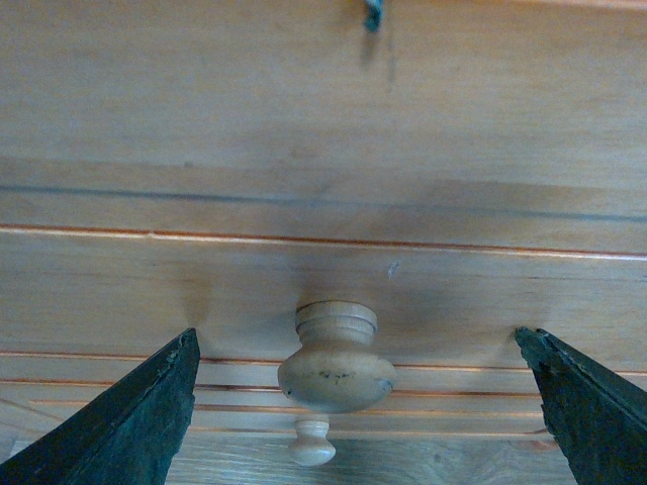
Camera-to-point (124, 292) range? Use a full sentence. From the look of it, point (124, 292) is 3.3 inches from the camera.
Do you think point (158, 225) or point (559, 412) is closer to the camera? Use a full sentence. Between point (158, 225) and point (559, 412), the lens is nearest to point (158, 225).
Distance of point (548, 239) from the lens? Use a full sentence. The z-distance from the camera to point (548, 239) is 2.7 inches.
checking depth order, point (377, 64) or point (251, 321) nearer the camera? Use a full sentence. Comparing point (377, 64) and point (251, 321), the smaller distance from the camera belongs to point (377, 64).
